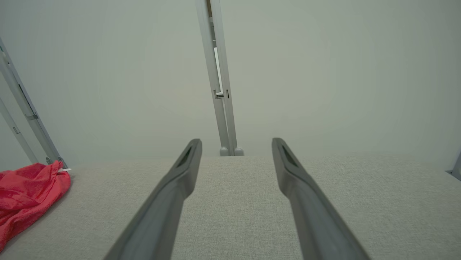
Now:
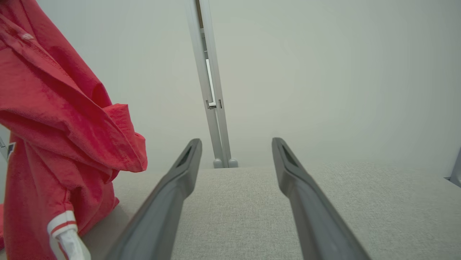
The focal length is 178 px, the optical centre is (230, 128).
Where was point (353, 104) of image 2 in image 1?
[359, 96]
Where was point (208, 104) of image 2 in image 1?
[215, 93]
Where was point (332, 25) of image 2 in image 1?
[342, 16]
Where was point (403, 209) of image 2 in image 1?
[401, 197]
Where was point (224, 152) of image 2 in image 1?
[231, 141]
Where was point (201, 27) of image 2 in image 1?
[209, 16]
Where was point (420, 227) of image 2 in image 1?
[415, 214]
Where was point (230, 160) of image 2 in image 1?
[236, 149]
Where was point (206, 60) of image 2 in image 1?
[215, 48]
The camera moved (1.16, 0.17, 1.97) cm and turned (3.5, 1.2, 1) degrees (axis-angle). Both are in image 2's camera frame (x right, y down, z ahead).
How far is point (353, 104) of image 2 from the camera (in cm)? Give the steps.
Match in image 1: (359, 96)
Lens distortion: small
With the camera's turn undone = (359, 96) rotated by (-3.5, -1.2, -1) degrees = (352, 105)
Shift in x = 352 - 353 = -1 px, too small to triangulate
Depth ≈ 64.0 cm
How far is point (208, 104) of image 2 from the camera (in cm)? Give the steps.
Match in image 1: (215, 93)
Lens distortion: small
With the camera's turn undone = (215, 93) rotated by (-3.5, -1.2, -1) degrees = (211, 104)
Shift in x = 211 - 208 = 3 px, too small to triangulate
Depth ≈ 72.2 cm
